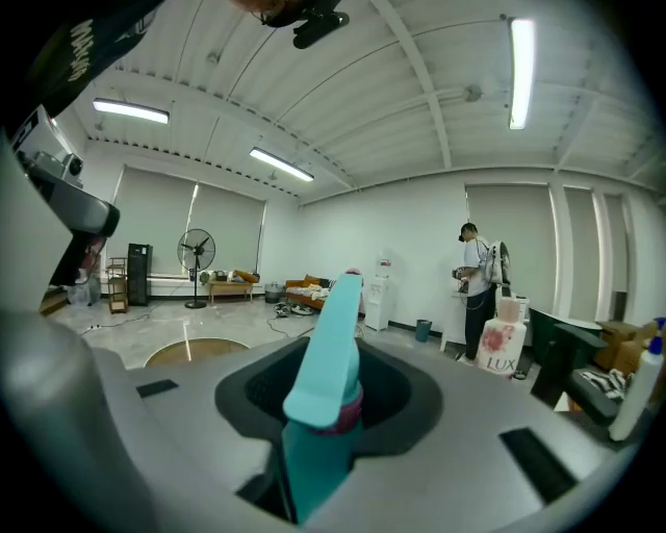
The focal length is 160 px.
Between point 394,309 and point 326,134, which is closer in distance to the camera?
point 326,134

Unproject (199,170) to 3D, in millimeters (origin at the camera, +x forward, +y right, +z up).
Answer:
(2394, -2819, 1950)

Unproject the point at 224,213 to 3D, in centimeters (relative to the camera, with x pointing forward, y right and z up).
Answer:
(311.2, -252.9, 113.7)

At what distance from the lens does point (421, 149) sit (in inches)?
73.09

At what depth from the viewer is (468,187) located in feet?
6.197

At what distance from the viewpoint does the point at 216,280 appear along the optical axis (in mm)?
2820

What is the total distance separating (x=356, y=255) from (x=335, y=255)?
52.9 cm

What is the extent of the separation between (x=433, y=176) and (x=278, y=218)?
3.625 meters

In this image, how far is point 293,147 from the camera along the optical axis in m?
1.981

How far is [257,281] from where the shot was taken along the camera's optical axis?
3210mm

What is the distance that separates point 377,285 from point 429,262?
2.975 ft

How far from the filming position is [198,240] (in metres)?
2.234

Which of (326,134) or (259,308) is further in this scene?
(259,308)

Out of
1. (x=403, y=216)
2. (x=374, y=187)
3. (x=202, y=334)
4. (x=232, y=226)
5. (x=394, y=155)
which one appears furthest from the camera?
(x=232, y=226)

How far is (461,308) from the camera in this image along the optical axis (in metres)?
1.579

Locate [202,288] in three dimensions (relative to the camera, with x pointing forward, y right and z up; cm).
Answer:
(267.3, -272.0, -53.7)

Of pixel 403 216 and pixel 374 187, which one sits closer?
pixel 403 216

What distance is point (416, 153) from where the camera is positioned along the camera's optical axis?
197.8 cm

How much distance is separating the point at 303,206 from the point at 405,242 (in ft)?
9.973

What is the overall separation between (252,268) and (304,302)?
5.758 feet

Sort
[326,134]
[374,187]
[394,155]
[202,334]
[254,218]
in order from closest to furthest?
1. [202,334]
2. [326,134]
3. [394,155]
4. [374,187]
5. [254,218]

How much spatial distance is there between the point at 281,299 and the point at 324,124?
343.9 cm

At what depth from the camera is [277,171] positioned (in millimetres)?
2925
